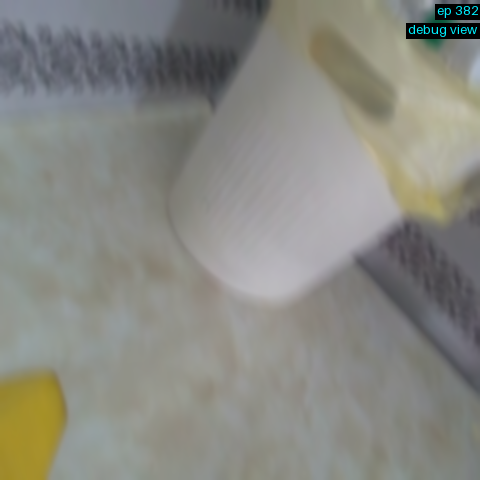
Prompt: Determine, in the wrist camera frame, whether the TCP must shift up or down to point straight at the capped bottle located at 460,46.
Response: Shift up, then it points at the capped bottle located at 460,46.

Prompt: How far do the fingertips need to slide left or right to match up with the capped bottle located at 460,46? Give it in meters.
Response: Roughly 0.121 meters to the right for the capped bottle located at 460,46.

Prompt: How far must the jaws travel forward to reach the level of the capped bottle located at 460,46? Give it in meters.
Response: Estimated 0.231 meters.

